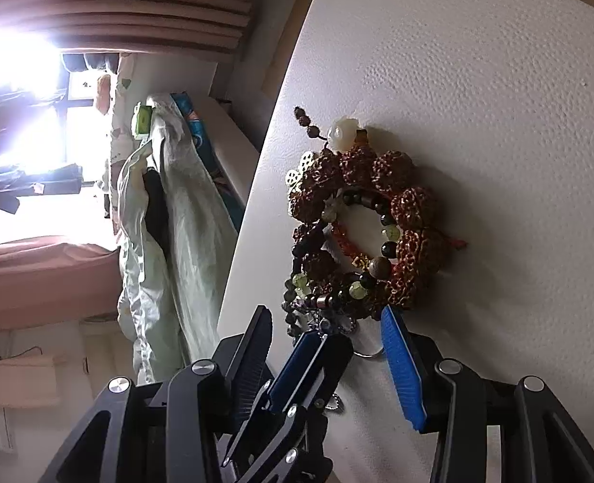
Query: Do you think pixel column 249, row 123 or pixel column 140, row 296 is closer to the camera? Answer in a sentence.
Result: Pixel column 140, row 296 is closer.
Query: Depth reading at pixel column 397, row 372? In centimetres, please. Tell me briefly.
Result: 8.8 centimeters or so.
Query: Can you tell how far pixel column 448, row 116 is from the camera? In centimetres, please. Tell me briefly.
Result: Somewhere near 10.1 centimeters.
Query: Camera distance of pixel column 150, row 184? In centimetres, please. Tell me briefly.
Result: Somewhere near 73.2 centimeters.
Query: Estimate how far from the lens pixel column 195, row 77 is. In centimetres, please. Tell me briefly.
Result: 135.5 centimeters or so.
